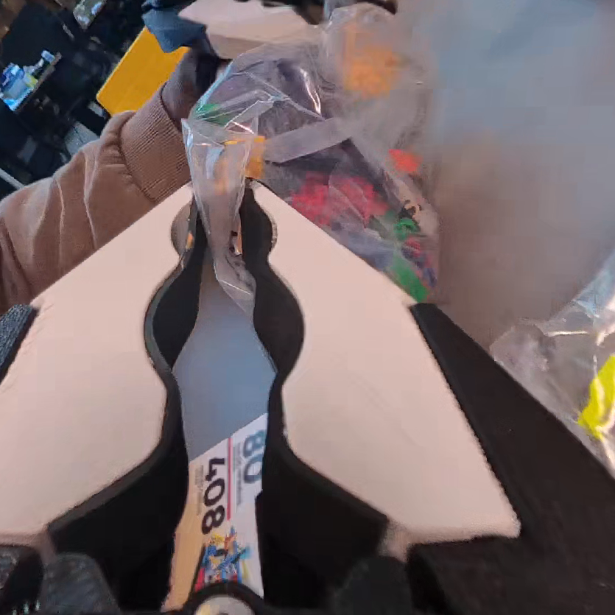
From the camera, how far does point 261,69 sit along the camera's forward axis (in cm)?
15.4

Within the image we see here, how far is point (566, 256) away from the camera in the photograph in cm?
20.8

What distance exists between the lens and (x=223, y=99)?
0.146 m

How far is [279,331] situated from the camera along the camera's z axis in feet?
0.344

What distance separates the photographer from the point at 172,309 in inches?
3.87

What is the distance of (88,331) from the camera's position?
87 millimetres

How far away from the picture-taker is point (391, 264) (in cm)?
19.8
